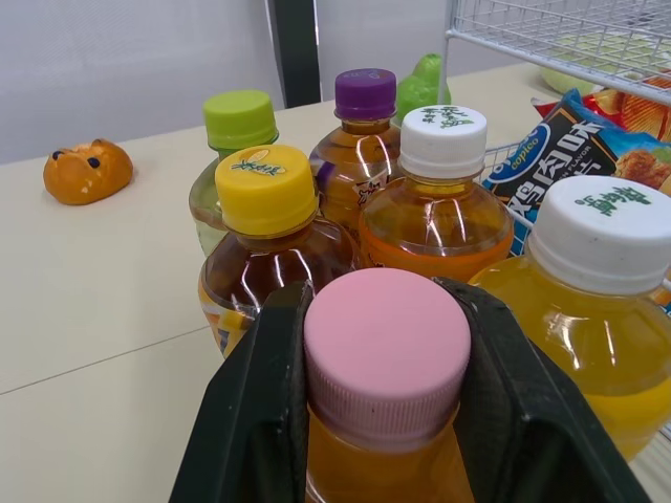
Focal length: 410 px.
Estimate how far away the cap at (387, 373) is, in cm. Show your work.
True size ≈ 3.6 cm
Edges: (387, 268), (387, 451)
Apparent size = 451 - 268 = 183 px
Depth = focal length · true size / apparent size = 410 · 3.6 / 183 = 8.1 cm
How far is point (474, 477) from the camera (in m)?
0.070
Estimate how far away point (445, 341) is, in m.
0.074
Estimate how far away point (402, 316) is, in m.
0.078
